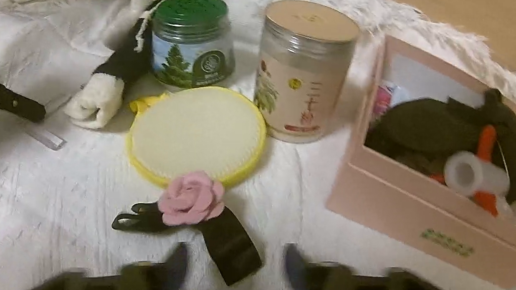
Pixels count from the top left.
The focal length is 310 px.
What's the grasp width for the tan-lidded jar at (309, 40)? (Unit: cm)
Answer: About 6.5 centimeters.
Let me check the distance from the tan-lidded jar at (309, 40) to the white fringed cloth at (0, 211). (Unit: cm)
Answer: My estimate is 26.9 centimeters.
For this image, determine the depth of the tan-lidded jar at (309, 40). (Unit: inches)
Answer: Roughly 7.5 inches from the viewpoint.
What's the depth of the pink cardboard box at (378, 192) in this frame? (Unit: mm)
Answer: Depth: 192 millimeters.
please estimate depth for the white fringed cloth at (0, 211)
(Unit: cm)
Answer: About 20.1 centimeters from the camera.
